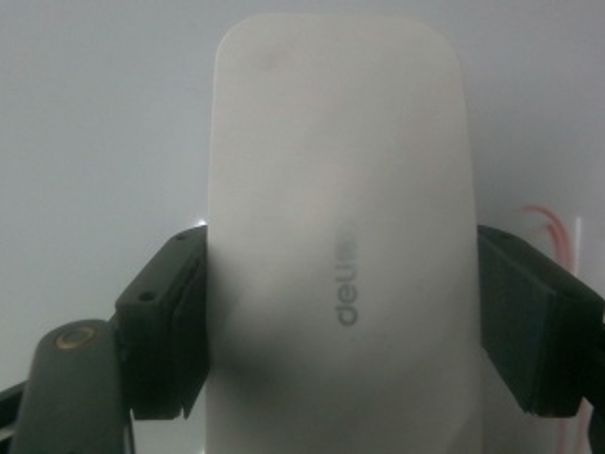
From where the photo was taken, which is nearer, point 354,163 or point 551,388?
point 551,388

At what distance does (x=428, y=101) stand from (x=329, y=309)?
0.054 meters

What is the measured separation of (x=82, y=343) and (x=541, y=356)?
7.6cm

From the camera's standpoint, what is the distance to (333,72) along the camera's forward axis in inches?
3.86

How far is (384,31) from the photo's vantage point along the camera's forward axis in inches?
4.05

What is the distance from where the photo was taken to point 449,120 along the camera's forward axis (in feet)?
0.318

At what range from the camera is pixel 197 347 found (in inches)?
3.24

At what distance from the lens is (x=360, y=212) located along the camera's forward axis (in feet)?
0.301

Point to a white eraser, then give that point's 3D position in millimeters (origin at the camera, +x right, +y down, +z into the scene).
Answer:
[339,235], at (8, 2, 91)

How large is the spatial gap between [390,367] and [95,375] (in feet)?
0.186

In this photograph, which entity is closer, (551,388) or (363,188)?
(551,388)

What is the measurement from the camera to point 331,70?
0.322ft

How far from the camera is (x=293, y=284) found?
89 mm

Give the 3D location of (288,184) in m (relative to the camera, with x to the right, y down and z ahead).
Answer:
(-0.003, -0.010, 0.092)

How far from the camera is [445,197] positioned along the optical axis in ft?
0.306

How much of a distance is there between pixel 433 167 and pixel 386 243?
0.021 meters

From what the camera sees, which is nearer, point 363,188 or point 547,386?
point 547,386

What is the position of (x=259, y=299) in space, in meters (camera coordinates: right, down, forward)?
(-0.009, 0.016, 0.088)
